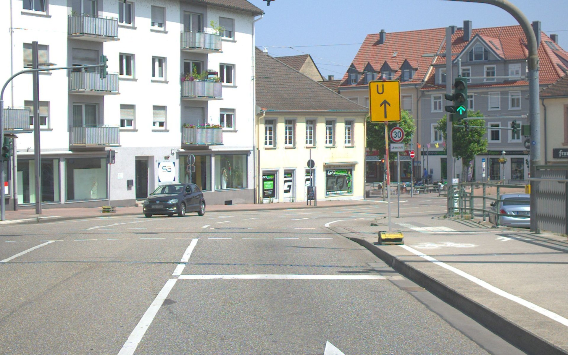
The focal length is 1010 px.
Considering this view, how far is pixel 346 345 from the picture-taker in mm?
8639

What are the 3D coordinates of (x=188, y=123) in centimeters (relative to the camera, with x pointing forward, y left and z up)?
(5974, 554, 296)

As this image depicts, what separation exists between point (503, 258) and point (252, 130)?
166 feet

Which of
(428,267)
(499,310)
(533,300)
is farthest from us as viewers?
(428,267)

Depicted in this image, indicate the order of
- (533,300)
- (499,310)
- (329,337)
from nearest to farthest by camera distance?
(329,337)
(499,310)
(533,300)

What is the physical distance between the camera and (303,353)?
26.9 feet

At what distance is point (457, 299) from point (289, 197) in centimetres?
5734

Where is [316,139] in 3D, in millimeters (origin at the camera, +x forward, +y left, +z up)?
(71136, -2429, 2414)

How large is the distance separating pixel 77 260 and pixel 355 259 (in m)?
4.60

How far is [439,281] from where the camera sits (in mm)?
12499

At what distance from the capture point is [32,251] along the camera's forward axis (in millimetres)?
18695

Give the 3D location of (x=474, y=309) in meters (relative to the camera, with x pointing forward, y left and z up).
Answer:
(10.58, -2.01, -1.41)

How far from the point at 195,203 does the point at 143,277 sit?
28430mm

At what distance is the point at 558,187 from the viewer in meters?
18.3

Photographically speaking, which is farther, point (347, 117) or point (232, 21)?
point (347, 117)

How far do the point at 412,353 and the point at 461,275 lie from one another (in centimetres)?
475

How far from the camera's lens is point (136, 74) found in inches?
2211

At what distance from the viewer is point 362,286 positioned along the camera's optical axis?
517 inches

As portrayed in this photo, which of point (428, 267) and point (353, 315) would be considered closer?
point (353, 315)

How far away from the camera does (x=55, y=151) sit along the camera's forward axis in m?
50.4

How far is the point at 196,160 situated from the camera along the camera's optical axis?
68.6 meters

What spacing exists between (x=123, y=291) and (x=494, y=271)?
480 centimetres
